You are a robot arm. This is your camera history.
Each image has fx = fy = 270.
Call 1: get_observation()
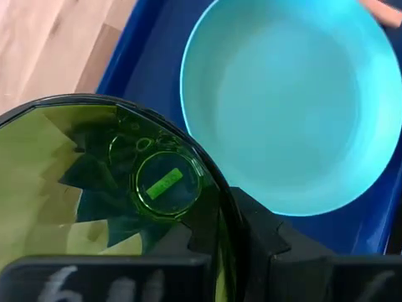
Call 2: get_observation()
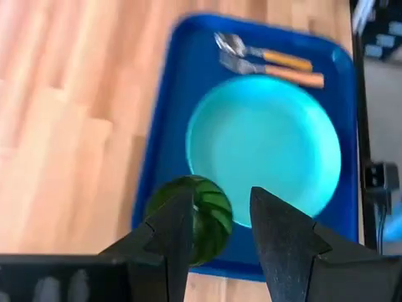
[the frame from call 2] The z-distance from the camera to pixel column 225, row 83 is 46 centimetres.
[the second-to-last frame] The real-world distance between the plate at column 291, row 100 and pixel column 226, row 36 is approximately 10 centimetres.
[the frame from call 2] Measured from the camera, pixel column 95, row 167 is 43 centimetres away.
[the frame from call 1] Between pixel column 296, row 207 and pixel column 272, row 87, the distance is 14 centimetres.
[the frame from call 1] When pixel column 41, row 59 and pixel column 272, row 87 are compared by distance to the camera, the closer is pixel column 41, row 59.
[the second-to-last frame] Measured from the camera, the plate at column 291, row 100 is 32 centimetres away.
